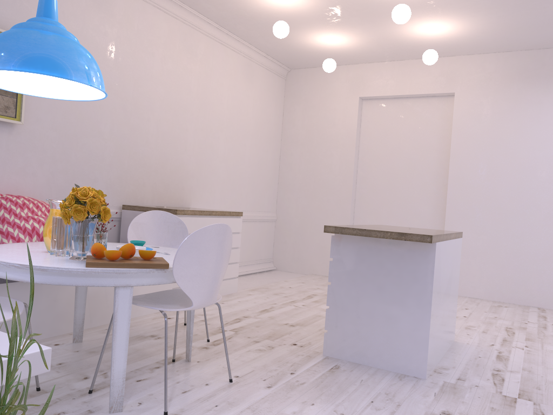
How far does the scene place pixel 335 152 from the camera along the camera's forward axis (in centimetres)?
664

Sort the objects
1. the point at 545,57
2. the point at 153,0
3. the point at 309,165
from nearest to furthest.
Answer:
the point at 153,0, the point at 545,57, the point at 309,165

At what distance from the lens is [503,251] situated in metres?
5.58

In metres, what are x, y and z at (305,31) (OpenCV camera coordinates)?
(0.33, -2.00, 5.45)

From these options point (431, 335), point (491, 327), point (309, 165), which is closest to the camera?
point (431, 335)

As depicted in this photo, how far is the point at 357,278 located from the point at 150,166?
2.63 meters

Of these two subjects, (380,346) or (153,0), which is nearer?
(380,346)

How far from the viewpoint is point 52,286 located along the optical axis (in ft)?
9.98

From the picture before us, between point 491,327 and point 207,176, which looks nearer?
point 491,327

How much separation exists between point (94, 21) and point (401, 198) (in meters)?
4.17

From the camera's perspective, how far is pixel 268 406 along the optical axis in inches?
89.0

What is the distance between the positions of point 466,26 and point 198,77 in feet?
9.49

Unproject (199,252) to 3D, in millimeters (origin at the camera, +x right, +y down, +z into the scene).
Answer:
(-353, 207, 2196)

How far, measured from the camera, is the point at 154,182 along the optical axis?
482 centimetres

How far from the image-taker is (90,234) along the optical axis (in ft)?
7.30

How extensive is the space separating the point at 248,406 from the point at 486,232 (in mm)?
4370

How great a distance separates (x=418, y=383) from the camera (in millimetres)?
2708

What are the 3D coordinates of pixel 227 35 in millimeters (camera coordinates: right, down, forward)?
(-584, -2033, 5661)

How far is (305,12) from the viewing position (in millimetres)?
4917

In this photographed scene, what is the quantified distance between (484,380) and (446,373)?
21cm

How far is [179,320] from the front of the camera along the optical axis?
3.70 m

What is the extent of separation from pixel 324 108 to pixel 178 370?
4843mm

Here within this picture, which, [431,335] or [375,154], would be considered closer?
[431,335]
